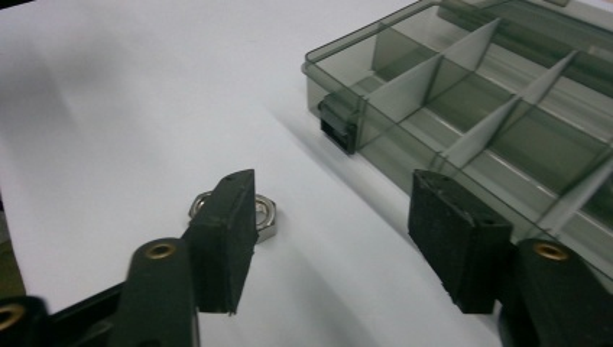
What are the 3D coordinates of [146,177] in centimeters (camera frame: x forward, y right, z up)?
(18.5, -9.4, -0.2)

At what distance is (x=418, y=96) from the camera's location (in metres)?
0.20

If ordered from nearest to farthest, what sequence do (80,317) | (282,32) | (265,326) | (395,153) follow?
1. (80,317)
2. (265,326)
3. (395,153)
4. (282,32)

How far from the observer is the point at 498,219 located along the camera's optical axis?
0.229 ft

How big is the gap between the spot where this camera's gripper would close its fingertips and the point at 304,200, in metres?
0.06

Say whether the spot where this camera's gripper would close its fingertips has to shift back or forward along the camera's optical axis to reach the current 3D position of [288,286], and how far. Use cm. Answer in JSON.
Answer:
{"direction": "forward", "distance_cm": 3.4}

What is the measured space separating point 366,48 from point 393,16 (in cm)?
2.9

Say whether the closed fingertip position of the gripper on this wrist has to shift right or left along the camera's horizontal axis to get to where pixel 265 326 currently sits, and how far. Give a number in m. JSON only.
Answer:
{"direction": "left", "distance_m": 0.027}

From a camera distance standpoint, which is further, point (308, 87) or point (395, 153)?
point (308, 87)

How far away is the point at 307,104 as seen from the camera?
214 millimetres

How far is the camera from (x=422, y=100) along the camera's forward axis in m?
0.21

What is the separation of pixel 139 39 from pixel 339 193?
229mm

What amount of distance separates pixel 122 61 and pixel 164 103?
2.79 inches

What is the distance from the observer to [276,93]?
228mm

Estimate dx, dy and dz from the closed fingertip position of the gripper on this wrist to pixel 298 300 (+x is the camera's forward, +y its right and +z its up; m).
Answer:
(0.031, -0.012, -0.051)

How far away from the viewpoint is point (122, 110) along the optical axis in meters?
0.22

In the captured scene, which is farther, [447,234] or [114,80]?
[114,80]

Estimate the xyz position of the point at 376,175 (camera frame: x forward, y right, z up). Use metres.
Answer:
(0.184, 0.041, -0.002)

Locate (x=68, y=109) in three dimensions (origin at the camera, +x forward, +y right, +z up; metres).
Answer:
(0.220, -0.168, 0.045)

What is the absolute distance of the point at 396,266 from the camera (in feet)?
0.50

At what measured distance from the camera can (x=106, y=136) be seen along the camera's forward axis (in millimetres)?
205

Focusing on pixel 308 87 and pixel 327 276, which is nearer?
pixel 327 276

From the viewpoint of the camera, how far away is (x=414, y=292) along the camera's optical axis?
0.474 ft

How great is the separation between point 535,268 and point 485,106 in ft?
0.47

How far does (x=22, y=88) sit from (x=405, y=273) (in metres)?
0.29

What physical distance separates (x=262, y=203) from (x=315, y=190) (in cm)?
3.4

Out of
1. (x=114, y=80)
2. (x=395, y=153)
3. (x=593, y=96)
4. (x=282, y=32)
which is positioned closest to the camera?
(x=395, y=153)
